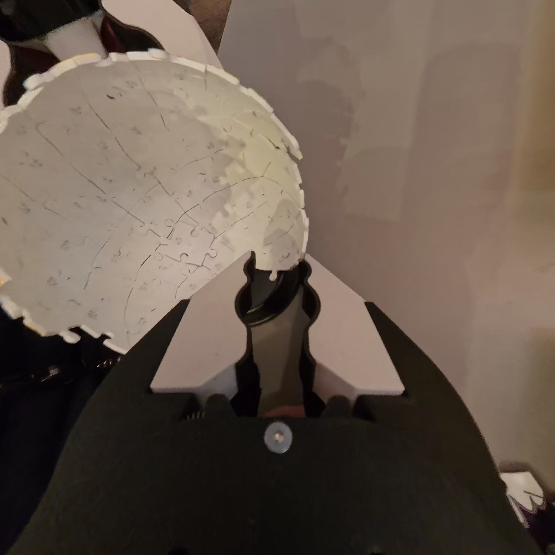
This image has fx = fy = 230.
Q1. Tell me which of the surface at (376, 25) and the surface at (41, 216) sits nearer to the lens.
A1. the surface at (41, 216)

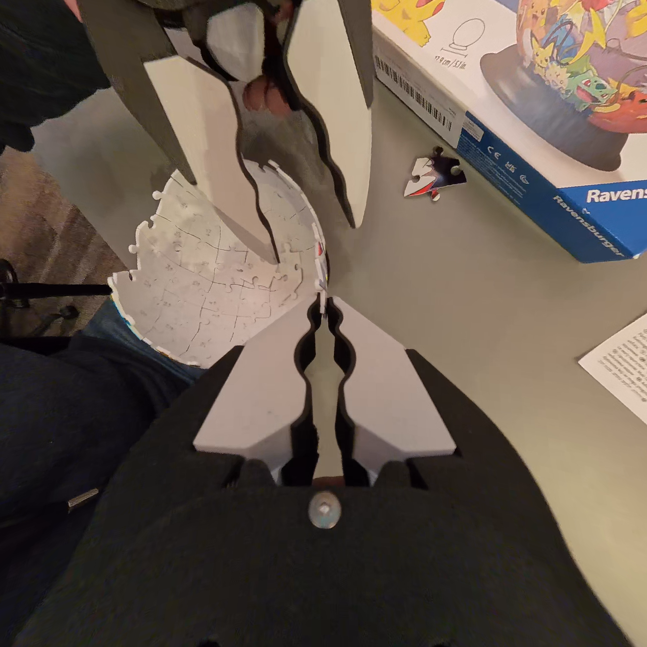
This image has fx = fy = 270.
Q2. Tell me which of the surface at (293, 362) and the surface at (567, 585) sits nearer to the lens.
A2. the surface at (567, 585)

